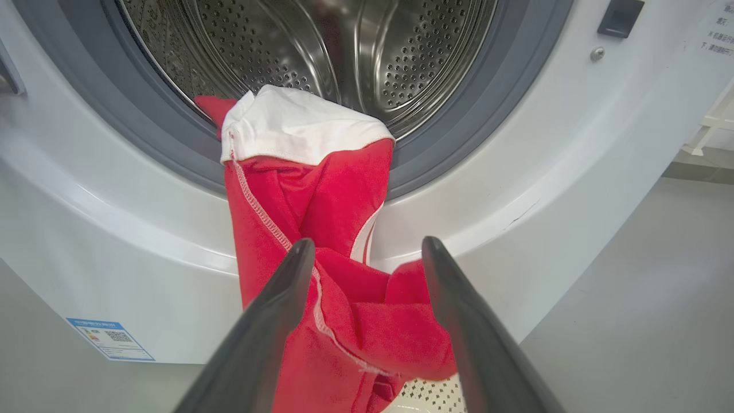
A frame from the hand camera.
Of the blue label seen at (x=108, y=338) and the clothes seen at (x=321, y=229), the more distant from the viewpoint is the blue label.
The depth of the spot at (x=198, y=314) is 32.9 cm.
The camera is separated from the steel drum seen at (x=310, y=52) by 47.2 cm.
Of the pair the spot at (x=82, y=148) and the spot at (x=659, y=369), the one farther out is the spot at (x=659, y=369).
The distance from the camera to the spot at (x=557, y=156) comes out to 20.6 cm.
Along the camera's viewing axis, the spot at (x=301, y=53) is 47.6 cm out.
